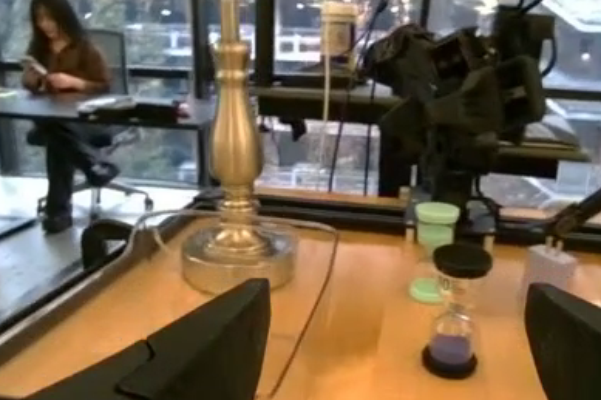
The distance between the lens and the small hourglass at column 462, row 261 is fifteen inches.
The off-center distance of the small hourglass at column 462, row 261 from the gripper centerline is three inches to the right.
